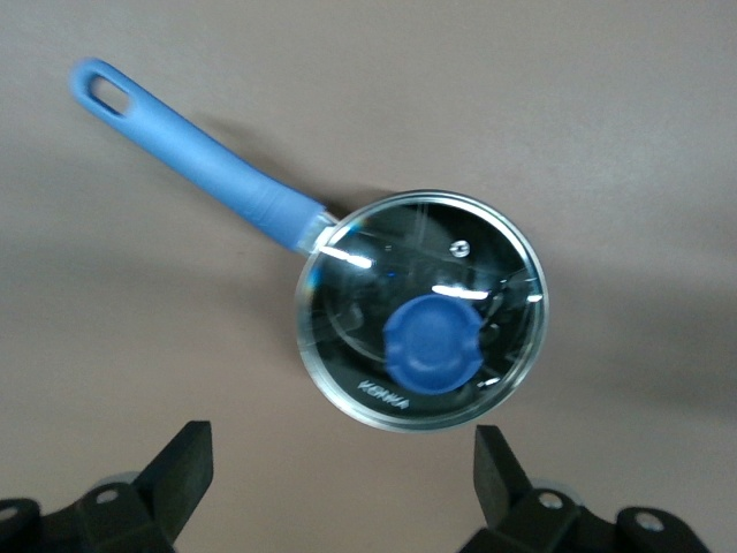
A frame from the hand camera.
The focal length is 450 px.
Prompt: Confirm or deny: the blue knob is wider than 8.5 cm.
Options: Yes | No
Response: No

Prompt: Confirm or deny: the lid at <451, 308> is wider than 20 cm.
Options: Yes | No
Response: No

Prompt: What's the camera's distance to the lid at <451, 308>?
Options: 58.4 cm | 38.5 cm | 25.4 cm
Response: 25.4 cm

Prompt: What depth does the camera see the blue knob at?
Options: 25.5 cm | 36.8 cm
Response: 25.5 cm

